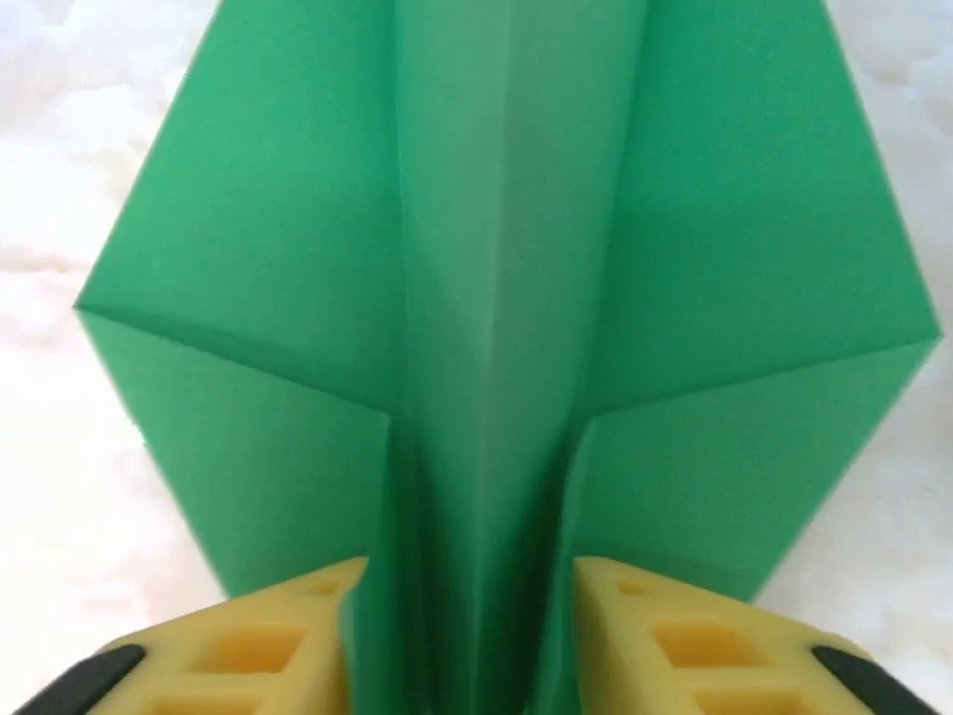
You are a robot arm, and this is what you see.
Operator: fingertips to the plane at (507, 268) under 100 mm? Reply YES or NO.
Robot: YES
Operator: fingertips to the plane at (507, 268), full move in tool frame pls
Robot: 4 mm right, 49 mm up, 11 mm forward
